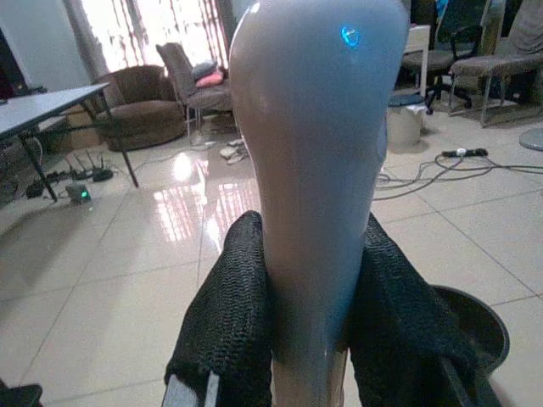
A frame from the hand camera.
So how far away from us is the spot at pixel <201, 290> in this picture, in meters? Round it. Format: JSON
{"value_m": 0.06}

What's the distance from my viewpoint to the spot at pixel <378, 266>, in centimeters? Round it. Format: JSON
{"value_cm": 7}

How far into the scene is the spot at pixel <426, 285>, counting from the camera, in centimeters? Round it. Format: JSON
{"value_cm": 6}

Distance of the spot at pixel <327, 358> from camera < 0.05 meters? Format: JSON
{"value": false}

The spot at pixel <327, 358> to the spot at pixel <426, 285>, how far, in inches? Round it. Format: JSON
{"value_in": 1}

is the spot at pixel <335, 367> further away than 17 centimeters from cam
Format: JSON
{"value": false}

